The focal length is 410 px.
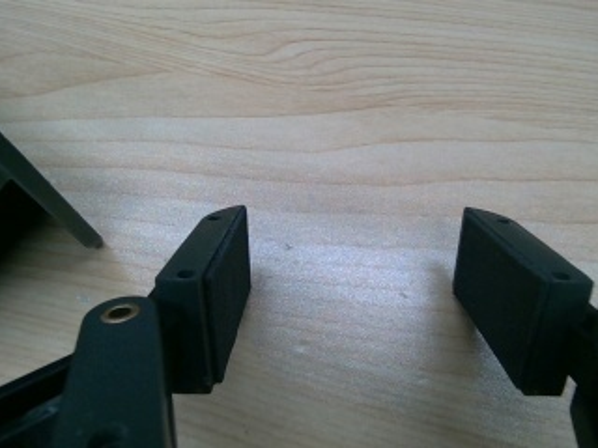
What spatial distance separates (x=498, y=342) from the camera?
7.5cm

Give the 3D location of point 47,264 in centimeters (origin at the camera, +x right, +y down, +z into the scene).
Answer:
(-6.8, 1.1, 11.3)

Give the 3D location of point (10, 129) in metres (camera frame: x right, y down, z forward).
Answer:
(-0.095, -0.031, 0.138)

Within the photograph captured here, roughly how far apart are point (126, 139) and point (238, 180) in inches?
1.62

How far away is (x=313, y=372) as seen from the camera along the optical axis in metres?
0.096

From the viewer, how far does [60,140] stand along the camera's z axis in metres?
0.135

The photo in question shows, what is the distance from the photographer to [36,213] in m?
0.121

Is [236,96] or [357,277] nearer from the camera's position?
[357,277]

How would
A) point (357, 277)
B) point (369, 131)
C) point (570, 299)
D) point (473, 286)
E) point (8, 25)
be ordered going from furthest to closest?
point (8, 25)
point (369, 131)
point (357, 277)
point (473, 286)
point (570, 299)

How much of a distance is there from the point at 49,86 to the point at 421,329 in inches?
5.83

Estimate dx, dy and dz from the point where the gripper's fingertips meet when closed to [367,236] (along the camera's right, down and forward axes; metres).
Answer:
(0.004, -0.003, 0.001)

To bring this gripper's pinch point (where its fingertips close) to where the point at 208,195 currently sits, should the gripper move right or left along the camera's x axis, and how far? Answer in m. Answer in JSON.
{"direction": "left", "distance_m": 0.042}

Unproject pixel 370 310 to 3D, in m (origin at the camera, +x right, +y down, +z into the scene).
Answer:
(0.018, 0.022, 0.103)

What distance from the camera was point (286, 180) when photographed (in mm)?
123

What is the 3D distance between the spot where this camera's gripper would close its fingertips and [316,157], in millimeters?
33

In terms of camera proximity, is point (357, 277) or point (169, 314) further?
point (357, 277)

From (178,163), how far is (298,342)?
67mm

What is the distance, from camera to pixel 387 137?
0.130 m

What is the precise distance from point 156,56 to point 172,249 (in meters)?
0.081

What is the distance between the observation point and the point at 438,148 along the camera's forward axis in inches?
4.99

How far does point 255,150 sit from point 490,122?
0.256ft

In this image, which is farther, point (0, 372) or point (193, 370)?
point (0, 372)

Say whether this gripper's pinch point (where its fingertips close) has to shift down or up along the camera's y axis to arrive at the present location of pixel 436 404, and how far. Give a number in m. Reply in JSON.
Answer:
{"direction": "down", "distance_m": 0.035}

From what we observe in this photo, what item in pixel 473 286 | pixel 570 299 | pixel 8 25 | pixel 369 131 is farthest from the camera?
pixel 8 25

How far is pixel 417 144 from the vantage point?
5.03 inches

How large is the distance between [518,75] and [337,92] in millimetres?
66

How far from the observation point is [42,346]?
0.102 metres
